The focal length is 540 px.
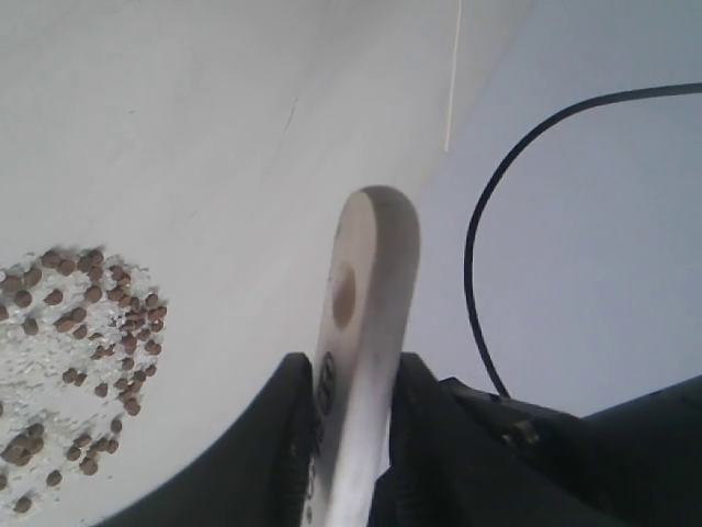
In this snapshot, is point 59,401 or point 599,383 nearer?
point 59,401

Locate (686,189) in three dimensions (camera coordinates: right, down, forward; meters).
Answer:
(0.493, -0.078, 0.799)

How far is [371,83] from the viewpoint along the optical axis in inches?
19.94

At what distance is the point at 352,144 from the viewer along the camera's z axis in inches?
20.27

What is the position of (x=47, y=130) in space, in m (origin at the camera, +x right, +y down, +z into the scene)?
(-0.125, -0.047, 0.226)

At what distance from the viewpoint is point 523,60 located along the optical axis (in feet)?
3.295

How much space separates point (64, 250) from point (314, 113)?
229 millimetres

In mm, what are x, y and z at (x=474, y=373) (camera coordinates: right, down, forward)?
(150, 157, 650)

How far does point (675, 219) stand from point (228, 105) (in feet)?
2.272

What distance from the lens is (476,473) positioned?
0.073m

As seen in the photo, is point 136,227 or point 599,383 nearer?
point 136,227

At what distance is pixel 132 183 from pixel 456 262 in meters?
0.539

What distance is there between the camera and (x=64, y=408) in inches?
11.42

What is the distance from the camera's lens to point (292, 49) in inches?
14.52

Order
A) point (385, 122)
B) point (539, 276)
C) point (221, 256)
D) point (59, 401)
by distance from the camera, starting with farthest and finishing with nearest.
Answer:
point (539, 276) → point (385, 122) → point (221, 256) → point (59, 401)

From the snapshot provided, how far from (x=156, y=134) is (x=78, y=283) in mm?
84

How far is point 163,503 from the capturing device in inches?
2.55

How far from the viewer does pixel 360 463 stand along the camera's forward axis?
0.332 feet

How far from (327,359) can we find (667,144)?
3.013ft

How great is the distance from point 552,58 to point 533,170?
11.49 inches

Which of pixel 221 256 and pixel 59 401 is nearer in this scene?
pixel 59 401

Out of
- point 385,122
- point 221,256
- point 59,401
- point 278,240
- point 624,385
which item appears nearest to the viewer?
point 59,401

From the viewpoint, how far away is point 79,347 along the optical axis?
0.284m
